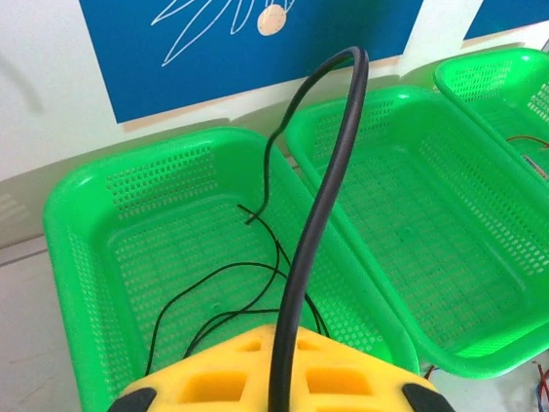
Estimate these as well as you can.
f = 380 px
> Using depth, how far is the surface at (477, 168) from the surface at (9, 5) in cm?
~55.1 cm
> Using depth, how far is the surface at (88, 24) from the surface at (368, 384) in cm?
~37.8 cm
> Using depth, how far is the surface at (60, 320) from the surface at (453, 154) in cm?
~55.2 cm
> Can you tell how far the surface at (60, 320) is from the camera in cm?
~41.9 cm
> How far from the camera would you say the surface at (88, 24) is in cm?
~33.7 cm
> What's farther from the viewpoint: the surface at (453, 154) or the surface at (368, 384)?
The surface at (453, 154)
> What depth would a depth sensor at the camera report for the surface at (477, 168) in cm?
~52.7 cm
> Would you say the surface at (9, 5) or the surface at (403, 206) is farther from the camera?
The surface at (403, 206)
